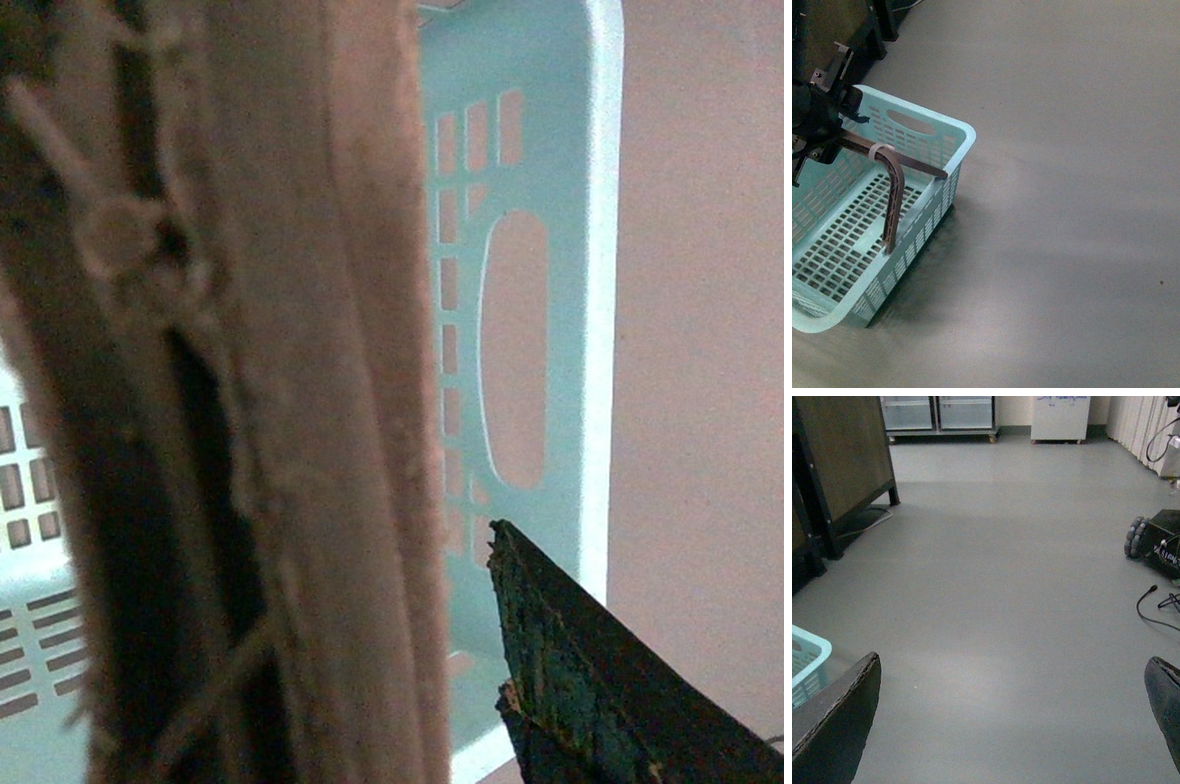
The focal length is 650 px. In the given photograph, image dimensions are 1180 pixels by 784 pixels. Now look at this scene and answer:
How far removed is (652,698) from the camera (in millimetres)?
69

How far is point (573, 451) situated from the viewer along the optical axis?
0.247 m

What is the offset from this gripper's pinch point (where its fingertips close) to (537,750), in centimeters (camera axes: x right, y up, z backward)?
(1.6, -2.5, 2.0)

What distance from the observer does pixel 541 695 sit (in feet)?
0.264

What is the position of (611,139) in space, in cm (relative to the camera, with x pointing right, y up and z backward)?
(7.2, 8.3, -22.1)

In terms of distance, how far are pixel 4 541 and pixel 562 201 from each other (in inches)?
10.06

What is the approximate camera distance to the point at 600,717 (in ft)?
0.223

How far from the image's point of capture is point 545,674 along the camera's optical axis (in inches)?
3.10

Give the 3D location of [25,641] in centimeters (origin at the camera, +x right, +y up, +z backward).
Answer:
(-15.1, -10.3, -25.5)

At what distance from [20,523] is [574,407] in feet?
0.751

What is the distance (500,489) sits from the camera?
0.276 m

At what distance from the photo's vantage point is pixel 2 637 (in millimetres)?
251

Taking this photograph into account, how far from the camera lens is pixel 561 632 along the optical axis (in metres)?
0.077

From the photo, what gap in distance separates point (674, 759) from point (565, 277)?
0.191 meters

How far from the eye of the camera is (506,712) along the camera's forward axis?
102 millimetres

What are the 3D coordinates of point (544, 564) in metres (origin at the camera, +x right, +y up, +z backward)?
(0.020, -0.023, -0.087)
